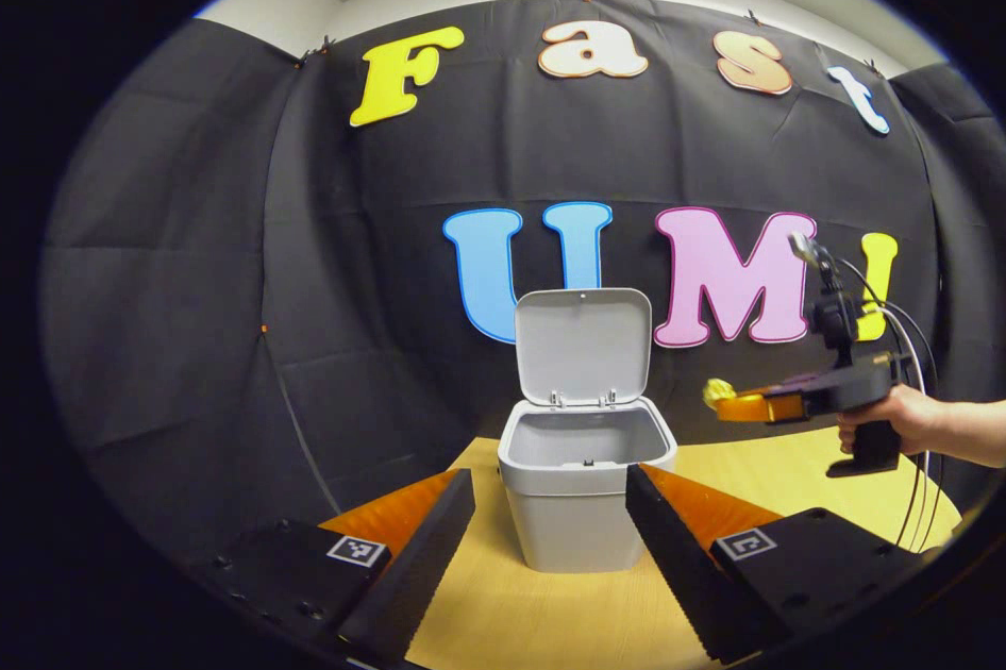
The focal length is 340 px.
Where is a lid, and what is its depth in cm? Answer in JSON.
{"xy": [582, 328], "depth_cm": 48.0}
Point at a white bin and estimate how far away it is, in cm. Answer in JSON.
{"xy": [586, 429], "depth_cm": 53.8}
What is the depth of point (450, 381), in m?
0.766
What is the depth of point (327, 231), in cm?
64.4
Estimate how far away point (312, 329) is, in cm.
65.4
